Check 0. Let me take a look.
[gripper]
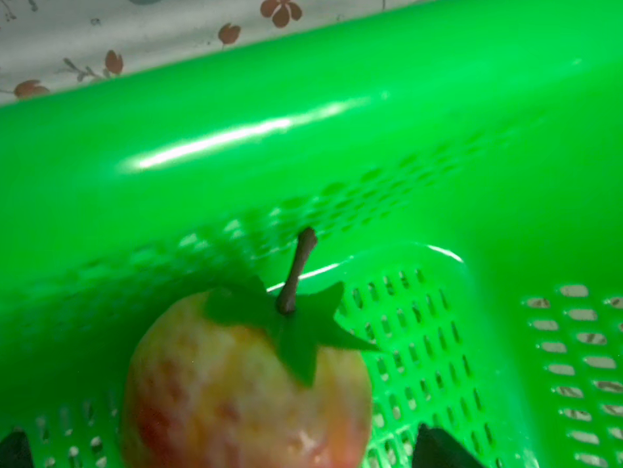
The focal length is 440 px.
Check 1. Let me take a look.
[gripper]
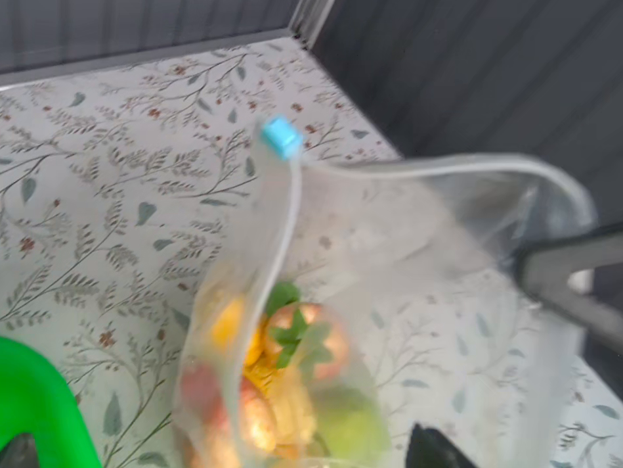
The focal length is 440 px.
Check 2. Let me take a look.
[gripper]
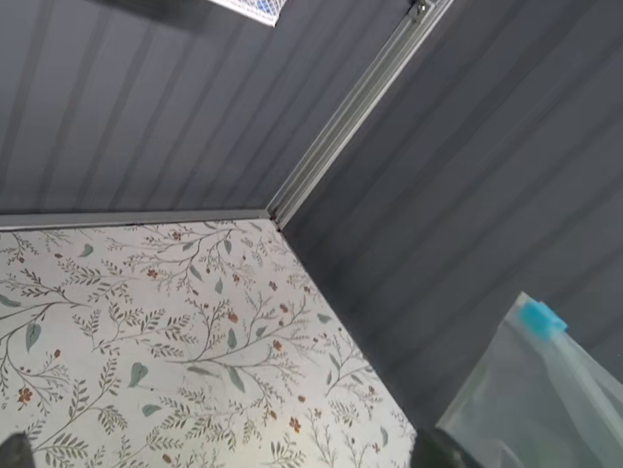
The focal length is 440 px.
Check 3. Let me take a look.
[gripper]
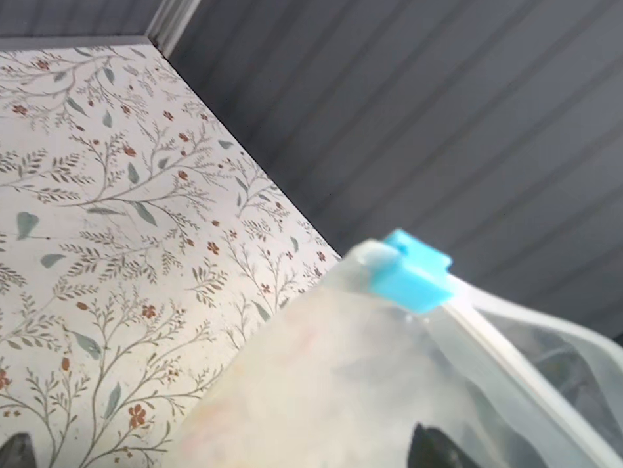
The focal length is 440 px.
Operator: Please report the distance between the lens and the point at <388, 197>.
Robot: approximately 28.0 in
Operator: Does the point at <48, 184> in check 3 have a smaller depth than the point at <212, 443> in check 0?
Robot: no
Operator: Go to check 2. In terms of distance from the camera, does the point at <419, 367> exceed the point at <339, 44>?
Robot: yes
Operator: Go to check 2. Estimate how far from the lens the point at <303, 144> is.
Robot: approximately 32.0 in
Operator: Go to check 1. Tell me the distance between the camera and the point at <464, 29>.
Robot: approximately 24.6 in
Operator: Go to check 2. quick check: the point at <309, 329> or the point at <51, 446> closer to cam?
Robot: the point at <51, 446>
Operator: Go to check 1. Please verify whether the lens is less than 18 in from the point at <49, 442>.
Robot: yes
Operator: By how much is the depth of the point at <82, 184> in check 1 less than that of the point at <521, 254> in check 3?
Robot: 10.0 in
